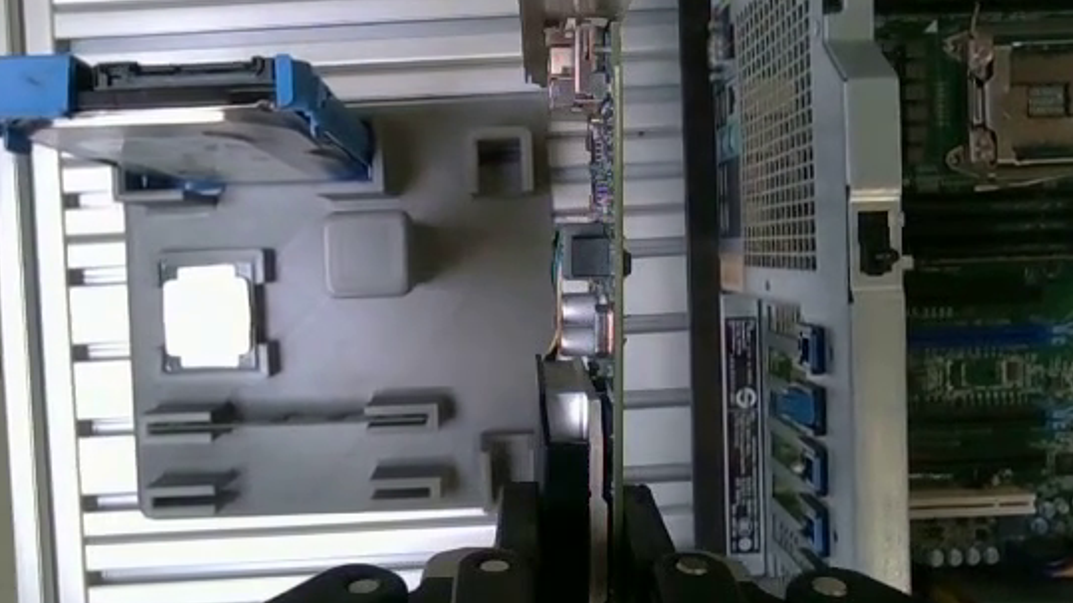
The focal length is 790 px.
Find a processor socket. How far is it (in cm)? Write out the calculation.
Position in the image: (1048, 88)
Edges: (1039, 26), (1048, 178)
Span in the image = sqrt((1048 - 1039)^2 + (178 - 26)^2) = 152 px
True span: about 7.4 cm
Distance = focal length * true span / span in the image = 790 * 7.4 / 152 = 38.5 cm
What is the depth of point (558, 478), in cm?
14.9
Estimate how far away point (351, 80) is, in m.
0.40
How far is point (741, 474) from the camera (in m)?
0.39
